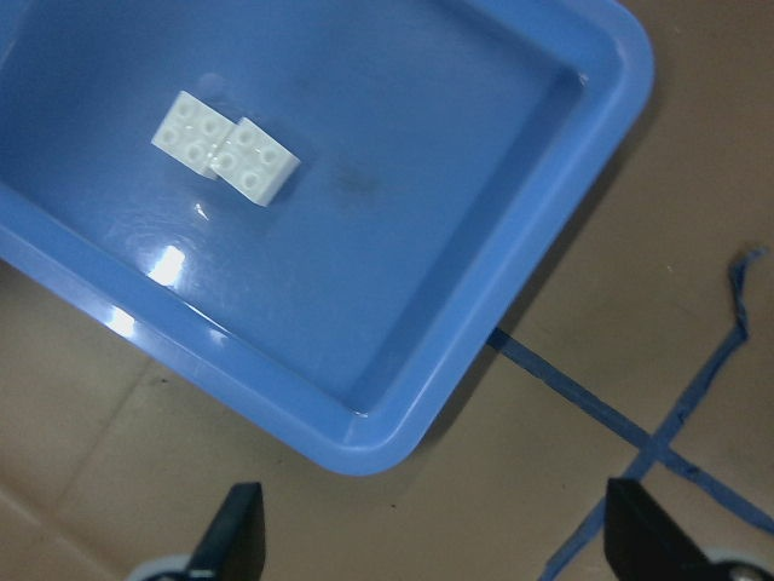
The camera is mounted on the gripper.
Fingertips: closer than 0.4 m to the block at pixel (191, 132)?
Yes.
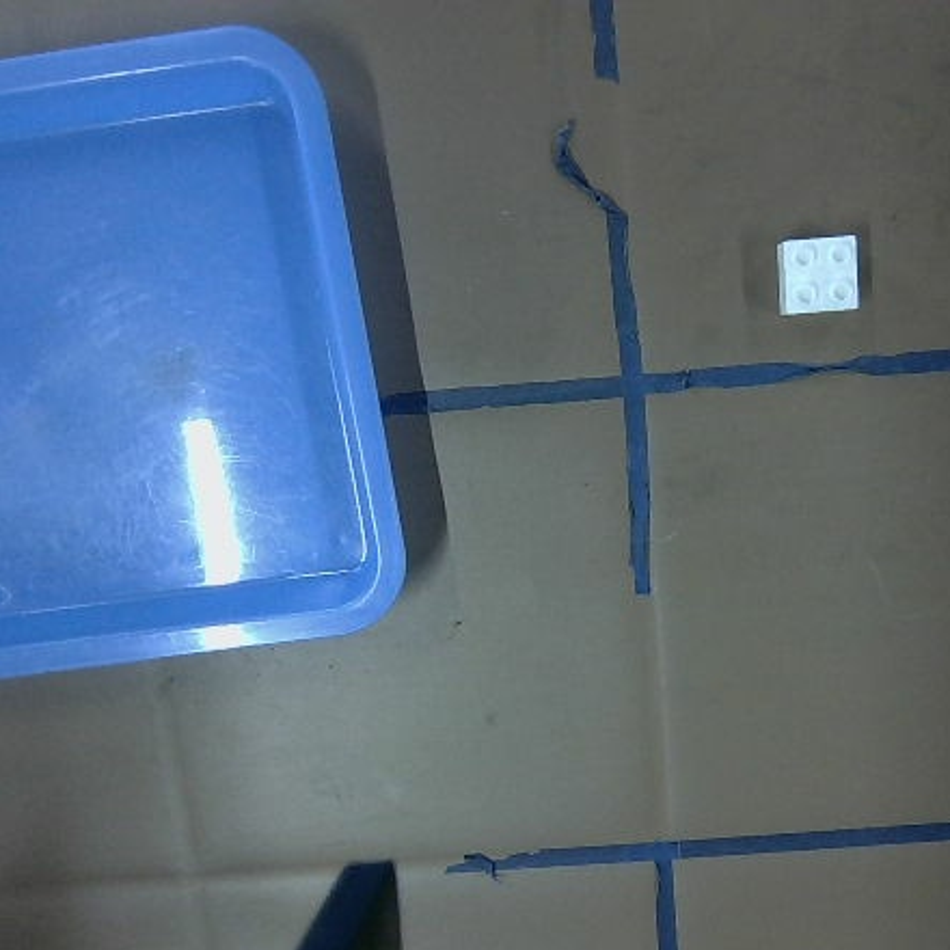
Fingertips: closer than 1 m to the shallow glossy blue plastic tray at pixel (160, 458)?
Yes.
